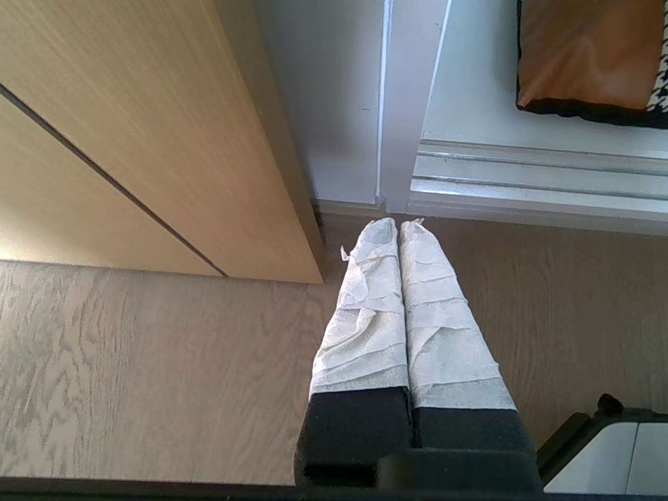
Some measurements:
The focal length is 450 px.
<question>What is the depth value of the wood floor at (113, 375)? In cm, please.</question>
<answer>68.3cm from the camera.</answer>
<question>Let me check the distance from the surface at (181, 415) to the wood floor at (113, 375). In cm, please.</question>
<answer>Roughly 12.1cm.</answer>
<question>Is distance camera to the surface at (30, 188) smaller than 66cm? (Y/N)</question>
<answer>Y</answer>
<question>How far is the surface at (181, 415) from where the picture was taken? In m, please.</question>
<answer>I'd estimate 0.661m.</answer>
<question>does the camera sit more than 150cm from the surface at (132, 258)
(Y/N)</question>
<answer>N</answer>
